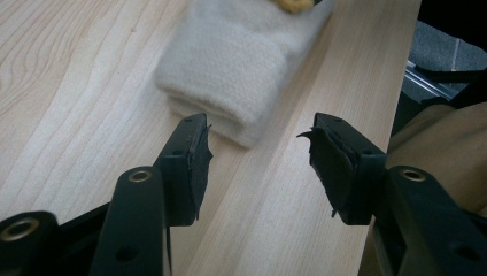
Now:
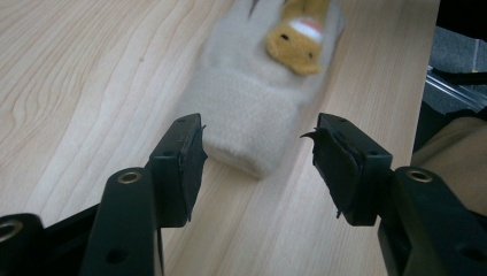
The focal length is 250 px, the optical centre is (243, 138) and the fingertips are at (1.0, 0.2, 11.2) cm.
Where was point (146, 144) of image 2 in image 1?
[137, 112]
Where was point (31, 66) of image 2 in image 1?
[17, 29]
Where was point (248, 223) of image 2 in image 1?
[235, 190]
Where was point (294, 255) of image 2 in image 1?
[278, 221]
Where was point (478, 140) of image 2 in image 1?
[449, 124]
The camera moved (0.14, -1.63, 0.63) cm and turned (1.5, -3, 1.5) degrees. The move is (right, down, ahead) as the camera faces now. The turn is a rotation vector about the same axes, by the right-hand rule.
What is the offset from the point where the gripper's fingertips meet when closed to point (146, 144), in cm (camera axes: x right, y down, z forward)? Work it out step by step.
Same point in image 1: (137, 112)
Lens distortion: small
With the camera's turn undone = (137, 112) rotated by (-1.5, 3, -1.5) degrees = (152, 122)
Parallax in y = 122 − 144 = -22 px
Pixels from centre = 122 − 138 = -16 px
Depth = (focal length × move down − pixels from centre × move ahead) ÷ parallax = (250 × (-1.63) − (-16) × 0.63) ÷ (-22) = (-407.5 − (-10.08)) ÷ (-22) = -397.42 ÷ (-22) = 18.1 cm
Right of the camera = (x − centre x) × depth ÷ focal length = (146 − 243) × 18.1 ÷ 250 = -7.0 cm
Down from the camera = (y − centre y) × depth ÷ focal length = (144 − 138) × 18.1 ÷ 250 = 0.4 cm
From the fingertips = (right, down, depth) − fingertips = (-7.0, 0.4, 18.1) − (1.0, 0.2, 11.2) = (-8.0, 0.2, 6.9) cm
Between the fingers? no
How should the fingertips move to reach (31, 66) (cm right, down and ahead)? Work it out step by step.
Same point in image 1: (17, 29)
Lens distortion: small
With the camera's turn undone = (17, 29) rotated by (-1.5, 3, -1.5) degrees = (39, 47)
Parallax in y = 47 − 66 = -19 px
Pixels from centre = 47 − 138 = -91 px
Depth = (focal length × move down − pixels from centre × move ahead) ÷ parallax = (250 × (-1.63) − (-91) × 0.63) ÷ (-19) = (-407.5 − (-57.33)) ÷ (-19) = -350.17 ÷ (-19) = 18.4 cm
Right of the camera ≈ -15.8 cm
Down from the camera ≈ -5.4 cm
From the fingertips = (right, down, depth) − fingertips = (-15.8, -5.4, 18.4) − (1.0, 0.2, 11.2) = (-16.8, -5.6, 7.2) cm
Between the fingers? no
